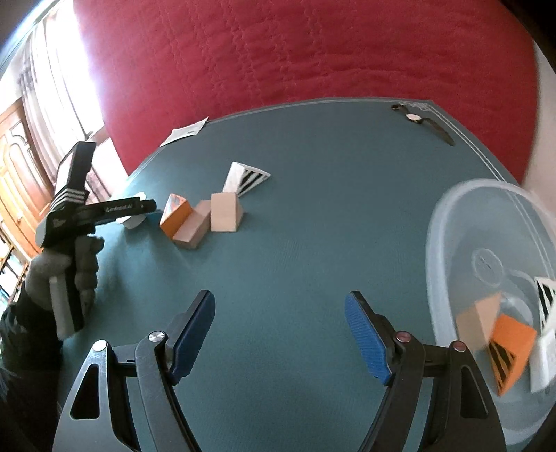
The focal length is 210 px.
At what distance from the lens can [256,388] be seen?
0.107 m

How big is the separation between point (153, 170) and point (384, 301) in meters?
0.479

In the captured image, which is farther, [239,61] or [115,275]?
[239,61]

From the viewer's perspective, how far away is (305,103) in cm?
45.2

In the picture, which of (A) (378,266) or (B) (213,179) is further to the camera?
(B) (213,179)

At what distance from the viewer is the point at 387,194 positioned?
0.189m

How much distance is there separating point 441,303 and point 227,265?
15.8 centimetres

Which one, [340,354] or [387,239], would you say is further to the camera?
[387,239]

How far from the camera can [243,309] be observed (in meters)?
0.147

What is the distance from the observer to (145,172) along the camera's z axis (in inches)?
16.06

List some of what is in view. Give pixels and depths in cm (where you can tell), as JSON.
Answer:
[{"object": "orange wedge", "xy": [175, 211], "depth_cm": 20.5}, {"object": "clear tub", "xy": [448, 222]}, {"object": "orange striped block", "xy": [509, 342]}, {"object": "white striped wedge", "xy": [244, 178], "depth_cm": 23.1}, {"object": "watch", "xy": [417, 119], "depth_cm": 28.3}, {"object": "tan block", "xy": [481, 318]}]

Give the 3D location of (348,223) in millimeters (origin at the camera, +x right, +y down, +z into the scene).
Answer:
(59, -10, 177)

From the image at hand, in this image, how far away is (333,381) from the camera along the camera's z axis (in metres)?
0.101

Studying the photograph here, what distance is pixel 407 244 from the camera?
0.485 ft

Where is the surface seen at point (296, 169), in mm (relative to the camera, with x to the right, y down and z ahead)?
(21, -80, 251)

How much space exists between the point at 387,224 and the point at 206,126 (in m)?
0.535

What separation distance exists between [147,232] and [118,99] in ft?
2.474

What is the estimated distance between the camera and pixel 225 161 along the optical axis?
316 millimetres
